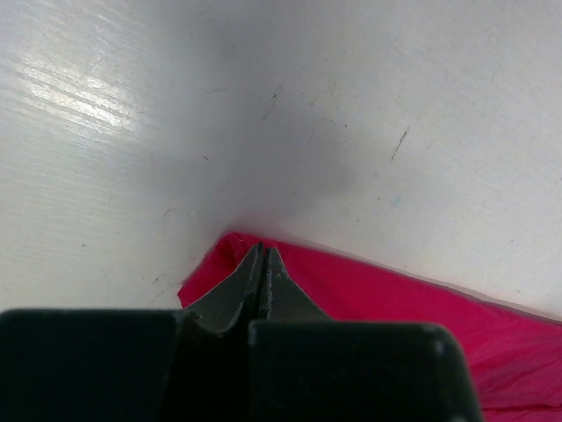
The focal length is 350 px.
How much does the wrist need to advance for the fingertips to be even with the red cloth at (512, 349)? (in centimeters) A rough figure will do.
I'd say 2 cm.
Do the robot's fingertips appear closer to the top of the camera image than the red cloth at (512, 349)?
Yes.
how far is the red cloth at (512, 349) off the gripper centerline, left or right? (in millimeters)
My estimate is 213 mm to the right.
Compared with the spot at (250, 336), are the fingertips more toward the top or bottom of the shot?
The fingertips are nearer the top of the shot than the spot at (250, 336).
